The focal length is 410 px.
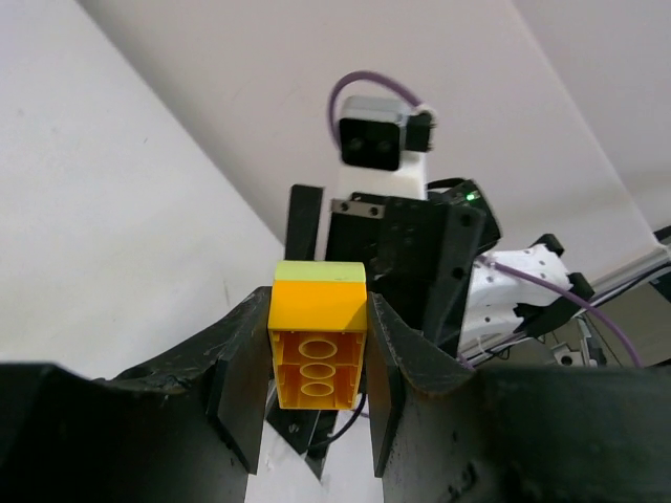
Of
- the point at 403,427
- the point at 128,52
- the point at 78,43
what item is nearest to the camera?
the point at 403,427

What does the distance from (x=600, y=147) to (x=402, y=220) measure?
1.901ft

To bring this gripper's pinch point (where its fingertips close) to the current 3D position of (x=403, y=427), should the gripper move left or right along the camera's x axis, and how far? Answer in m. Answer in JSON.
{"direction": "right", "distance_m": 0.016}

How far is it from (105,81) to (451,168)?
592 mm

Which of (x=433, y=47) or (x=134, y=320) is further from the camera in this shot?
(x=433, y=47)

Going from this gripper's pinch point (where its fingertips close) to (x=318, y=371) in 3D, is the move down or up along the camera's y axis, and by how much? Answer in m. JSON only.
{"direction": "down", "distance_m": 0.026}

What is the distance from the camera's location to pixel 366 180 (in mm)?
283

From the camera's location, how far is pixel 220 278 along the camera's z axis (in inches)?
24.14

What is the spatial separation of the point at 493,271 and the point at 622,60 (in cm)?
43.8

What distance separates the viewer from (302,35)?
700mm

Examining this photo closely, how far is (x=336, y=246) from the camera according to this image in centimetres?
28.5

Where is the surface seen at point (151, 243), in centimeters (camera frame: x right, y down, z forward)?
(-24.2, -1.5, 53.9)

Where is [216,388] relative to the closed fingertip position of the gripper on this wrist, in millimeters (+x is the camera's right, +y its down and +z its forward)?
(-16, 8, -72)

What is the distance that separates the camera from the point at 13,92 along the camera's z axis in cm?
49.6

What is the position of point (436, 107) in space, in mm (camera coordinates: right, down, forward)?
(171, -251, 695)

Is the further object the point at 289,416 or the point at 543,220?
the point at 543,220

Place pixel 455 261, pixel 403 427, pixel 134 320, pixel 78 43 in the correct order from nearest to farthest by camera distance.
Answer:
pixel 403 427, pixel 455 261, pixel 134 320, pixel 78 43

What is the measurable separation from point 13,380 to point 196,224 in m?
0.63

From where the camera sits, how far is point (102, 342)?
0.41 m

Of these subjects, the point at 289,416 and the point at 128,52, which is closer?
the point at 289,416

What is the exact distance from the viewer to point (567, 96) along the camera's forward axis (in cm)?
64.5

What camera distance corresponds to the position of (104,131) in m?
0.59

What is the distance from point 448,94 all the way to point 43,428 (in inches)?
29.06

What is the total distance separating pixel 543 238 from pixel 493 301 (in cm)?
12.3

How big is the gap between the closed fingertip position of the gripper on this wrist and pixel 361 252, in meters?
0.14

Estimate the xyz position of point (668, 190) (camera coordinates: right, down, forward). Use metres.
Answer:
(0.543, -0.106, 0.665)

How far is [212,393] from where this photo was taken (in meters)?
0.07
